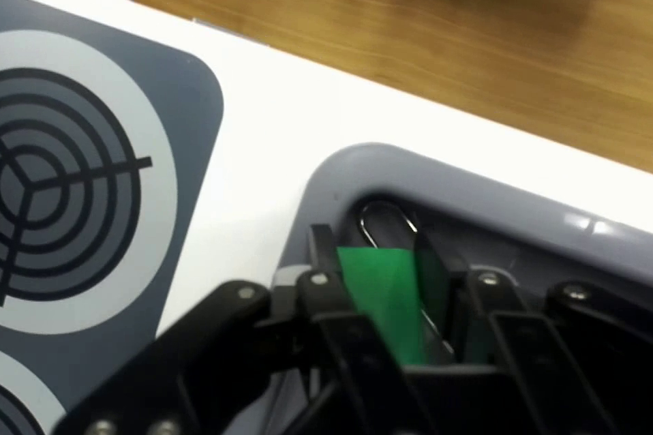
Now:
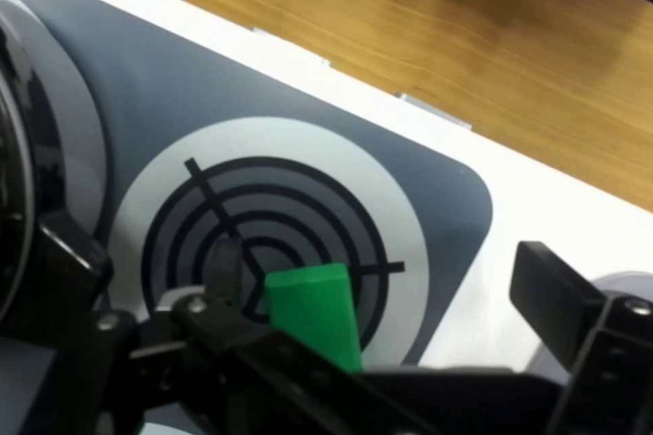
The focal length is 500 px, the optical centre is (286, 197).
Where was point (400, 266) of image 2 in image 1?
[148, 161]
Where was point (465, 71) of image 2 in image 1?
[426, 53]
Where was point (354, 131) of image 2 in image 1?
[85, 32]
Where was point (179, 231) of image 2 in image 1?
out of view
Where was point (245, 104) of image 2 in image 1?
out of view
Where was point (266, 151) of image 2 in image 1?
[18, 63]
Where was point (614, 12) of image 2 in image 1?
out of view
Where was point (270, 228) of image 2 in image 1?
[30, 136]
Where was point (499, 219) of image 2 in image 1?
[230, 105]
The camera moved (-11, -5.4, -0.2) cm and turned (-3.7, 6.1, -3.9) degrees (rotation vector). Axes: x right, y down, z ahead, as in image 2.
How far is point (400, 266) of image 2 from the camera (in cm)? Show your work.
Same point in image 1: (148, 161)
Lens distortion: small
Corrected for the turn = (148, 161) rotated by (3.7, -6.1, 3.9) degrees = (92, 115)
Disparity in x = 92 − 400 = -308 px
Pixels from centre = 92 − 286 = -194 px
Depth = (focal length × move right − pixels from centre × move ahead) / disparity = (500 × (-11) − (-194) × (-0.2)) / (-308) = (-5500 − 38.8) / (-308) = -5538.8 / (-308) = 18.0 cm
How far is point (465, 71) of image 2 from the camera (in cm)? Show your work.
Same point in image 1: (426, 53)
Lens distortion: small
Corrected for the turn = (426, 53) rotated by (3.7, -6.1, 3.9) degrees = (383, 30)
Disparity in x = 383 − 465 = -82 px
Pixels from centre = 383 − 286 = 97 px
Depth = (focal length × move right − pixels from centre × move ahead) / disparity = (500 × (-11) − 97 × (-0.2)) / (-82) = (-5500 − (-19.4)) / (-82) = -5480.6 / (-82) = 66.8 cm
